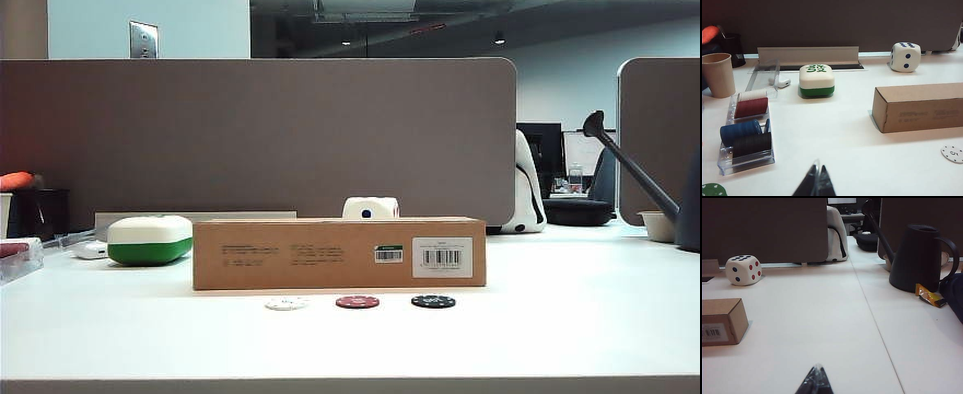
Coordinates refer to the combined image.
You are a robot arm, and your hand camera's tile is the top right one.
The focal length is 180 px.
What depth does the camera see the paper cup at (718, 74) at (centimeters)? 43 cm.
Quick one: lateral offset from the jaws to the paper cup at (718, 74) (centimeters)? 26 cm left.
